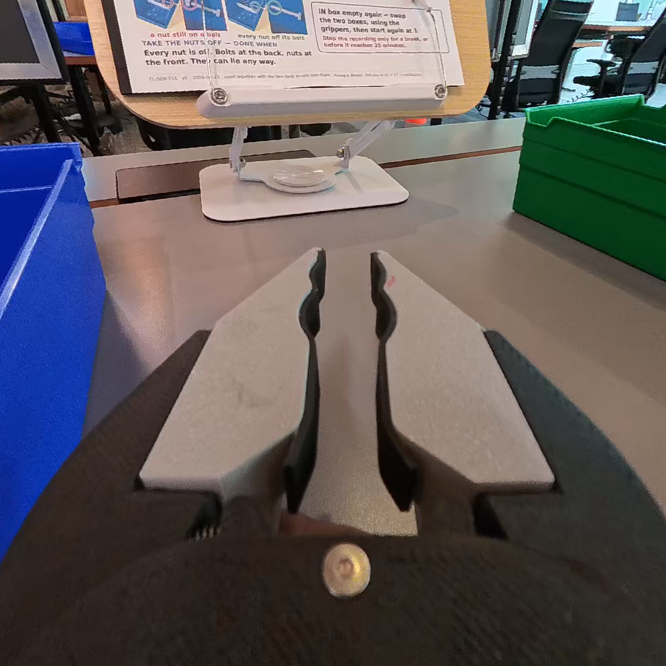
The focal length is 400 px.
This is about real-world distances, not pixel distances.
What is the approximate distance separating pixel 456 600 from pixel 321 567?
0.02m

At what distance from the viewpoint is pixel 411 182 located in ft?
1.56

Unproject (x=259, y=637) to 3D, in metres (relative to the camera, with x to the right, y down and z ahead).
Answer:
(-0.008, 0.033, 0.049)

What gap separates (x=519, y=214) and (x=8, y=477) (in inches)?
17.48

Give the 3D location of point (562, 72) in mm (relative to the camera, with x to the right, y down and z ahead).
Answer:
(1694, -1933, 2665)

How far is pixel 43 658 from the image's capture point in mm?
49

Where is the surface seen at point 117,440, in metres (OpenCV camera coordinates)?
(-0.037, 0.017, 0.074)

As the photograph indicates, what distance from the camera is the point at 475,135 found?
64.9cm

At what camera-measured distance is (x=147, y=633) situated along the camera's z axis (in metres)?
0.05

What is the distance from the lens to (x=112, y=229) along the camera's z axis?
37.7 cm

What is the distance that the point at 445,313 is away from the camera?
99 mm

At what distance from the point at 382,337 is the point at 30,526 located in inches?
3.16

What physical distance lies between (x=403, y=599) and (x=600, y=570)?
0.091ft

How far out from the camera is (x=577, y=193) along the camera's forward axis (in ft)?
1.13

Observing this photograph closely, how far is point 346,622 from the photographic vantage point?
5.0 cm

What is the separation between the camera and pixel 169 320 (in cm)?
28.1

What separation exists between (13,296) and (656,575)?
0.555 feet

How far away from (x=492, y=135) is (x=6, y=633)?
768 millimetres
